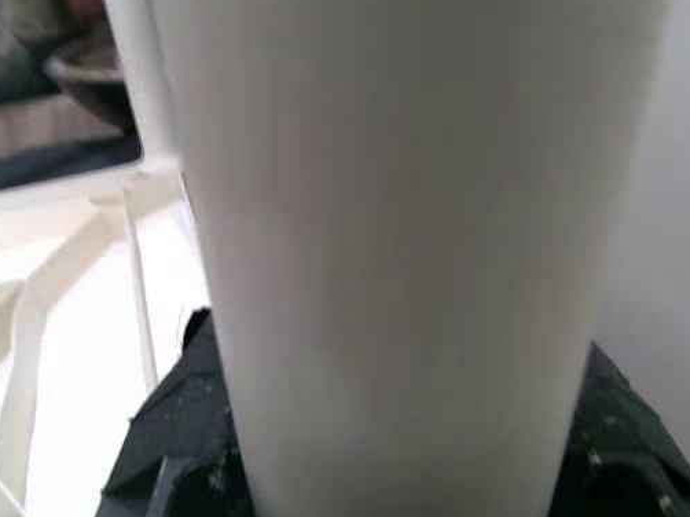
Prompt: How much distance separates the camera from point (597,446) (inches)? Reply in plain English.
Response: Point (597,446) is at a depth of 2.5 inches.

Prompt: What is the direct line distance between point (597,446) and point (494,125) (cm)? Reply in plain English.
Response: Between point (597,446) and point (494,125), the distance is 3.9 centimetres.

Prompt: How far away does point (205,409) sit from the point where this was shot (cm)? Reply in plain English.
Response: Point (205,409) is at a depth of 6.6 centimetres.

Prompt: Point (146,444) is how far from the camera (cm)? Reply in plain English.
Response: The distance from the camera to point (146,444) is 6.3 centimetres.

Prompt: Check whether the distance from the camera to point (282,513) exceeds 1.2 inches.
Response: Yes

